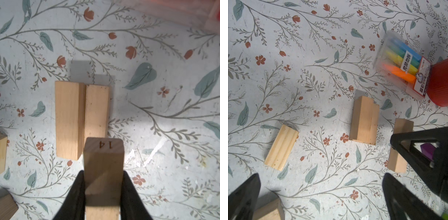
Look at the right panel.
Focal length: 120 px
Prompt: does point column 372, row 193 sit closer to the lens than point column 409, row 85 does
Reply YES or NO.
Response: YES

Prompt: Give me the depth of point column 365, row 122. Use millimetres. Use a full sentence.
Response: In this image, the depth of point column 365, row 122 is roughly 227 millimetres.

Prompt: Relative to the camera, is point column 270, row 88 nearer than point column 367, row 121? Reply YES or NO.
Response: YES

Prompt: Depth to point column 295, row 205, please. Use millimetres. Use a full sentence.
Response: The distance from the camera to point column 295, row 205 comes out to 189 millimetres.

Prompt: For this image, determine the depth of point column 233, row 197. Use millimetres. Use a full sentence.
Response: The camera depth at point column 233, row 197 is 62 millimetres.

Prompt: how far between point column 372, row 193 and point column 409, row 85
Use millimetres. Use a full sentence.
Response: Between point column 372, row 193 and point column 409, row 85, the distance is 232 millimetres.

